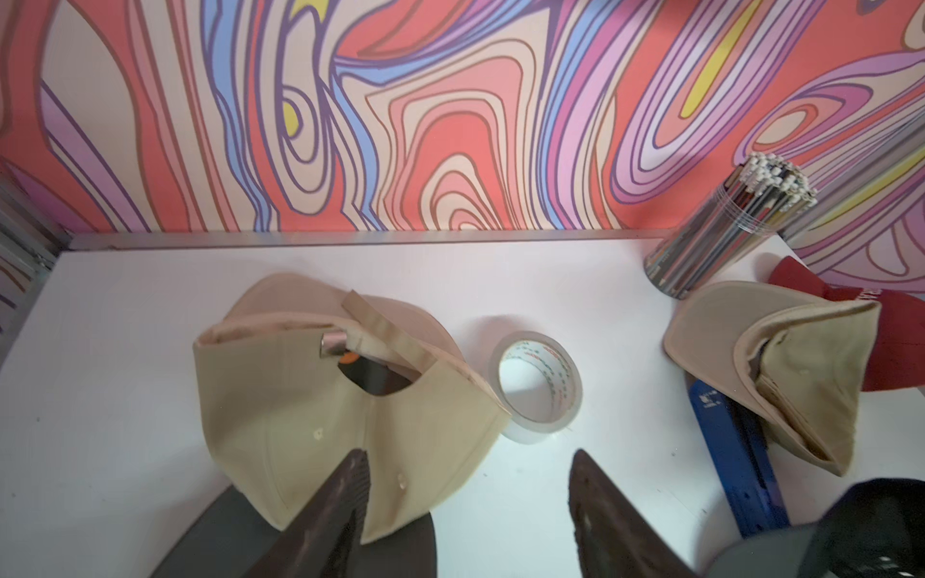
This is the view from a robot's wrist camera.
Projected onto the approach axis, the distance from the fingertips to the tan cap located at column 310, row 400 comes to 12.3 cm.
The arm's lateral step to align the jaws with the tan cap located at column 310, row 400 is 11.9 cm to the left.
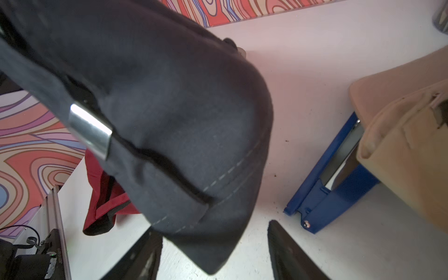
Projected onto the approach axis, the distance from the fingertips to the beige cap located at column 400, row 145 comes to 3.5 cm.
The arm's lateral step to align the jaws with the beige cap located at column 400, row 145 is 12.8 cm to the right.
